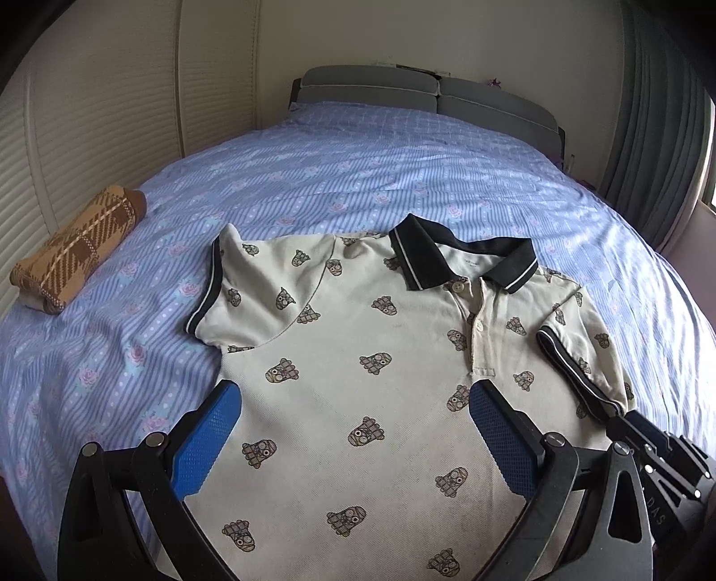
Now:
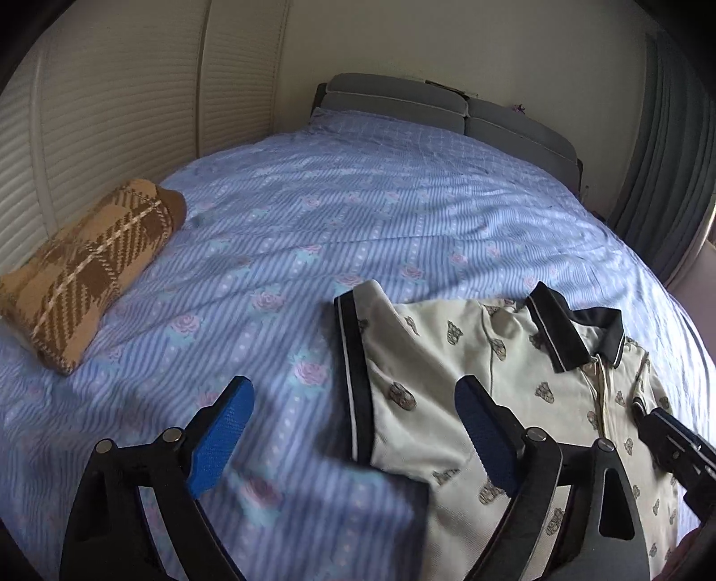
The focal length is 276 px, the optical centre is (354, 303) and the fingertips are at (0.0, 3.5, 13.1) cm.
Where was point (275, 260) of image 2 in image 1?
[191, 226]
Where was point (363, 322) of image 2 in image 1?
[221, 252]
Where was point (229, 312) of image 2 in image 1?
[154, 259]
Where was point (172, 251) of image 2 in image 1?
[135, 232]
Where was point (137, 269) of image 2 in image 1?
[110, 246]
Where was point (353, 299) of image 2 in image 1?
[219, 238]
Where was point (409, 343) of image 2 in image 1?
[243, 261]
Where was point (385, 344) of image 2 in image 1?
[231, 265]
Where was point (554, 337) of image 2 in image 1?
[413, 259]
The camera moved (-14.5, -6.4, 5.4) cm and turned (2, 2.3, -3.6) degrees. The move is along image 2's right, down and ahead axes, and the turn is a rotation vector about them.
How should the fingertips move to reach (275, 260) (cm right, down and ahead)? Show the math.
In image 1: (191, 226)
Lens distortion: too large to triangulate
Depth by eye ≈ 24.7 cm
Right of the camera ≈ -7.3 cm
Down from the camera ≈ -4.0 cm
From the fingertips = (right, down, depth) - fingertips = (-7.3, -4.0, 24.7) - (0.0, 3.5, 13.1) = (-7.3, -7.5, 11.6) cm
If I closed now, would that point be between the fingertips? no
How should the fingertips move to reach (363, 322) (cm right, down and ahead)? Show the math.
In image 1: (221, 252)
Lens distortion: too large to triangulate
Depth by eye ≈ 19.1 cm
Right of the camera = (x - centre x) * depth / focal length = (363 - 354) * 19.1 / 276 = 0.6 cm
Down from the camera = (y - centre y) * depth / focal length = (322 - 303) * 19.1 / 276 = 1.3 cm
From the fingertips = (right, down, depth) - fingertips = (0.6, 1.3, 19.1) - (0.0, 3.5, 13.1) = (0.6, -2.2, 6.0) cm
If I closed now, would that point be between the fingertips? no
